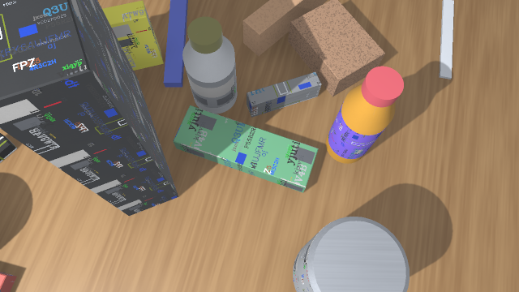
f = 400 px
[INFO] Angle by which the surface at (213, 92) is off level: 90°
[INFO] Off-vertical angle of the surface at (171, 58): 90°
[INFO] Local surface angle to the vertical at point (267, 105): 1°
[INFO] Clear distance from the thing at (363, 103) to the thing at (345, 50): 3.7 cm
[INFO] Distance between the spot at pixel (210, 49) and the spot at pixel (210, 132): 9.6 cm
